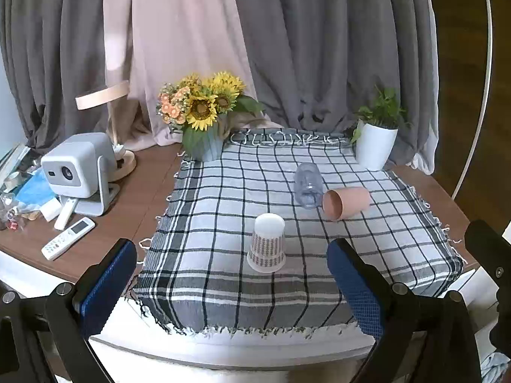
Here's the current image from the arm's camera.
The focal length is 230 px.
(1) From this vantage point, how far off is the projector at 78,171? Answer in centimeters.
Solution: About 43.9 centimeters.
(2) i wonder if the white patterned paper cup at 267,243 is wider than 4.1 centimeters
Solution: Yes.
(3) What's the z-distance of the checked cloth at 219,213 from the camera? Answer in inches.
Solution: About 20.9 inches.
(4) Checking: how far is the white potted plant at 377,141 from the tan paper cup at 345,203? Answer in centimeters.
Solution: About 30.4 centimeters.
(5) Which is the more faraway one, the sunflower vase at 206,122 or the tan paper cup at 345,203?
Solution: The sunflower vase.
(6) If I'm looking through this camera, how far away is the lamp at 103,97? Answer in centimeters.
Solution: About 53.9 centimeters.
